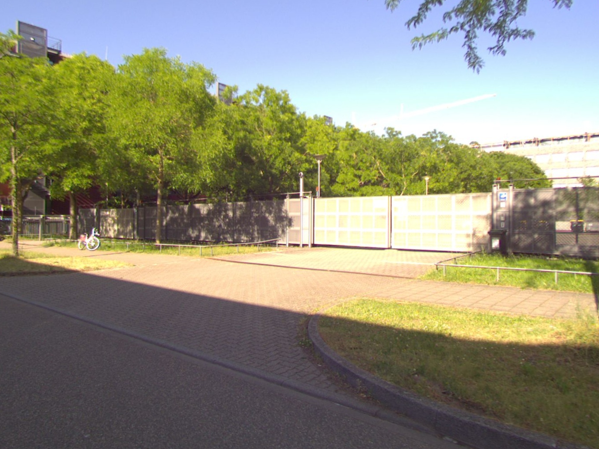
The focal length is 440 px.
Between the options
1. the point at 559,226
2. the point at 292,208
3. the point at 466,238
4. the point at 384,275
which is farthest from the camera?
the point at 292,208

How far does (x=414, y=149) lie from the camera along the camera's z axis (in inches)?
1400

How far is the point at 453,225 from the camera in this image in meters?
16.1

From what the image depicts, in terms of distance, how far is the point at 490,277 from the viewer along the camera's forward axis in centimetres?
955

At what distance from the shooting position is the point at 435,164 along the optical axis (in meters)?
35.2

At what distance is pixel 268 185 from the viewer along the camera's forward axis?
22.6 m

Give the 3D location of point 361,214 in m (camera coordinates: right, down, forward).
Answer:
(2.60, -0.42, 18.47)

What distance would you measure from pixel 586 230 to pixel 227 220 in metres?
16.1

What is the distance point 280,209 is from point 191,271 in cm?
971

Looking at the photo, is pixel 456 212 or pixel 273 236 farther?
pixel 273 236

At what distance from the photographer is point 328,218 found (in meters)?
19.6

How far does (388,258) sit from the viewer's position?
1419 centimetres

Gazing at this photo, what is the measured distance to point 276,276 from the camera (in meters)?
10.7

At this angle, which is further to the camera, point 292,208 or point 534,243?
point 292,208

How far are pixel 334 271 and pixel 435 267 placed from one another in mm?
2780

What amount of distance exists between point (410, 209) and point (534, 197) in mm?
4317

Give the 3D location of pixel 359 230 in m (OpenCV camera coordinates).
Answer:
(2.51, 0.25, 18.61)

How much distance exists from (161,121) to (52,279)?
24.3 ft

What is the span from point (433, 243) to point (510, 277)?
7.24 meters

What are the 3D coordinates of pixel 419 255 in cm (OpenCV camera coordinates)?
(396, 101, 1476)

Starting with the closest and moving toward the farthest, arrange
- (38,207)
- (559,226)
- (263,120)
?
(559,226), (263,120), (38,207)

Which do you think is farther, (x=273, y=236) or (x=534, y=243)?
(x=273, y=236)

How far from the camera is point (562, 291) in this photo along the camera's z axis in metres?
7.96
